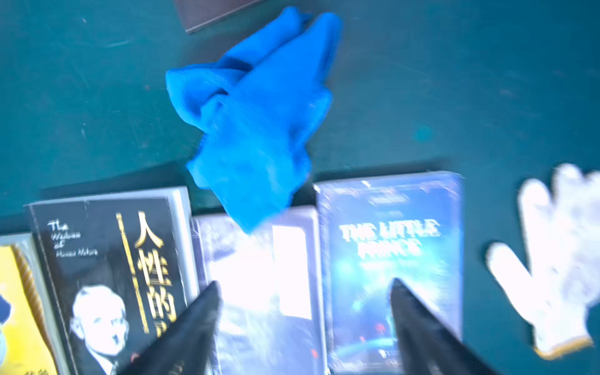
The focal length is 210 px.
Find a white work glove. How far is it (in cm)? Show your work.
Location: (544, 293)
Edges: (543, 183), (543, 357)
Span in the image = 357 - 183 = 174 px
Physical span: about 21.5 cm
Distance from the camera = focal length * physical span / span in the image = 210 * 21.5 / 174 = 25.9 cm
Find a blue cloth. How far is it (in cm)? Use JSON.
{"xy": [257, 99], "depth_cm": 15.1}
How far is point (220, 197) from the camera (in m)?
0.172
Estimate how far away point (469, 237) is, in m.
0.242
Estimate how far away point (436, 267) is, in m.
0.230
